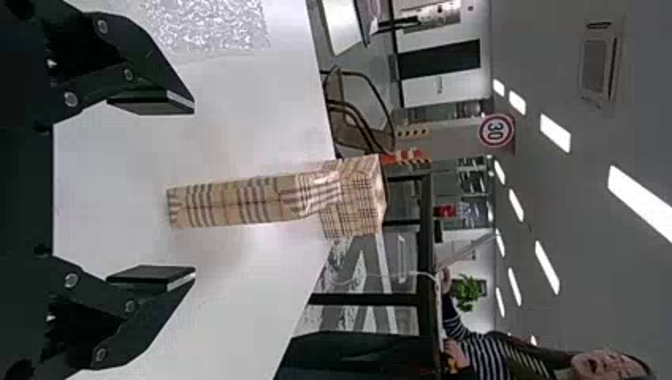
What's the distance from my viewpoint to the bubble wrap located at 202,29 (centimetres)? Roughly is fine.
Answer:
About 28 cm
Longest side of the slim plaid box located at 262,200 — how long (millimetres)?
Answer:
About 140 mm
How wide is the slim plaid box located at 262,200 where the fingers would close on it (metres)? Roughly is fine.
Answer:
About 0.03 m
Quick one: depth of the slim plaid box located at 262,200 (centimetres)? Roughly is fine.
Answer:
About 23 cm
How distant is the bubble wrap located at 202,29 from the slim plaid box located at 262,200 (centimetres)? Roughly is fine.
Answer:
About 16 cm
